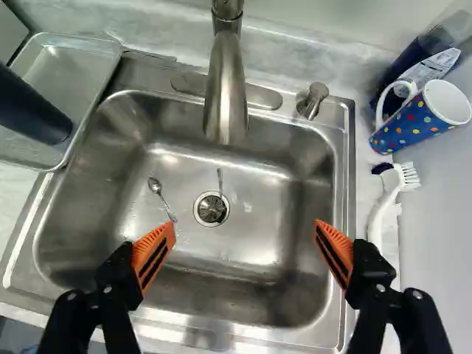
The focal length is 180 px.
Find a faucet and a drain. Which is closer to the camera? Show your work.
Faucet: at (225, 88), depth: about 17.6 cm
Drain: at (212, 209), depth: about 55.1 cm
Depths: 17.6 < 55.1
Answer: faucet
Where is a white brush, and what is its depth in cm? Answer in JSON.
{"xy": [386, 198], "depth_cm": 35.5}
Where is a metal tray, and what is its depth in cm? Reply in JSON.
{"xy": [71, 55], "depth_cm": 40.7}
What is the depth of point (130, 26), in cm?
38.2
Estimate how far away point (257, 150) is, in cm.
53.6
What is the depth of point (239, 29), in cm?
27.8
